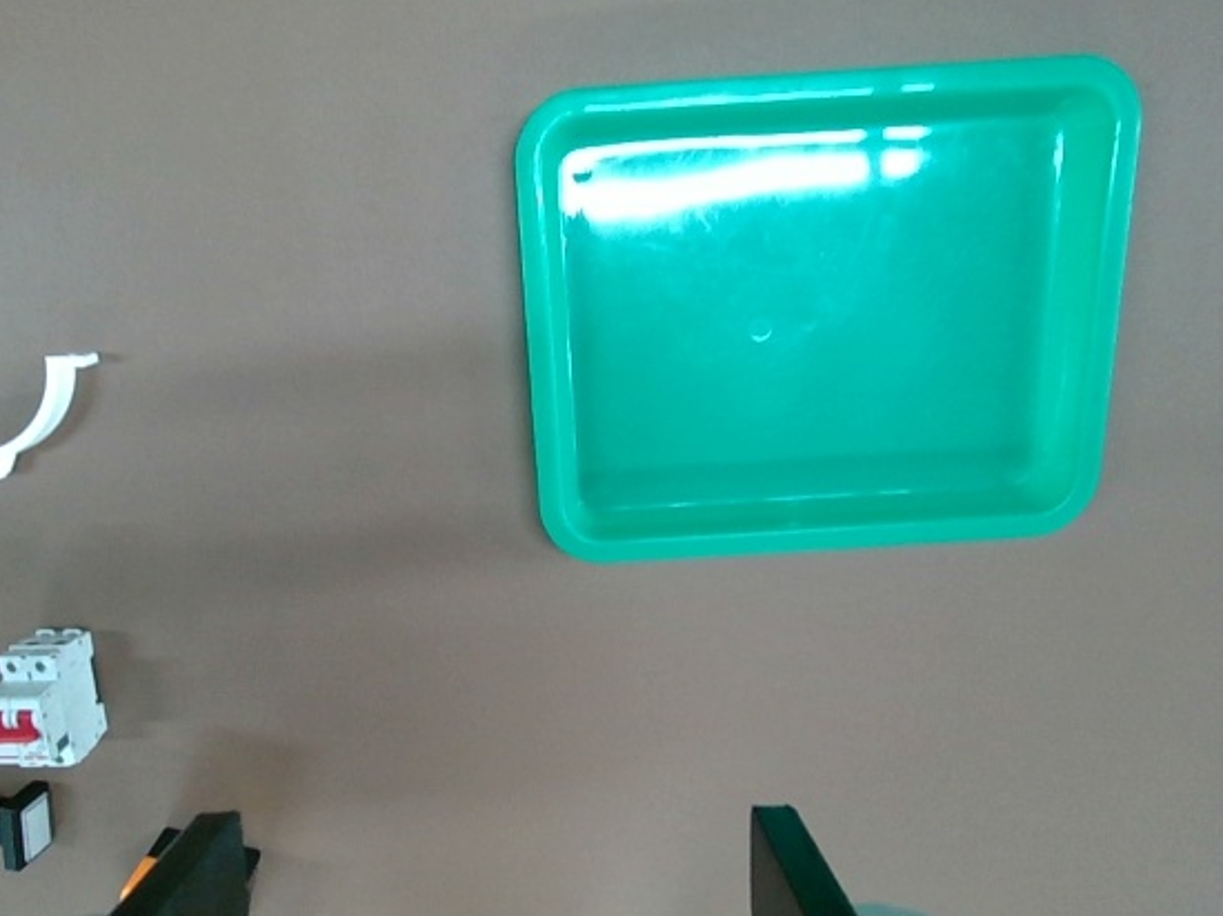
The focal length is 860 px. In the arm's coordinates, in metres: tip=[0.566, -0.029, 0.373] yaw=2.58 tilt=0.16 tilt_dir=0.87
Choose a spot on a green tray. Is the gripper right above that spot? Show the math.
Green tray: pixel (823, 296)
Where the gripper would land: (542, 449)
Offset right in the picture ≈ 0.166 m
Offset up in the picture ≈ 0.084 m
Picture right, in the arm's axes = (cos(yaw), sin(yaw)) = (cos(2.58), sin(2.58)) = (-0.846, 0.533)
Picture up, in the arm's axes = (-sin(yaw), cos(yaw)) = (-0.533, -0.846)
Move = offset right * picture right + offset up * picture up = 0.166 * (-0.846, 0.533) + 0.084 * (-0.533, -0.846) = (-0.185, 0.017) m
Target = tip + move = (0.566, -0.029) + (-0.185, 0.017) = (0.381, -0.012) m
Length of the move = sqrt((-0.185)^2 + 0.017^2) = 0.186 m
Lined up (within 0.02 m)? 0.186 >= 0.02, so no
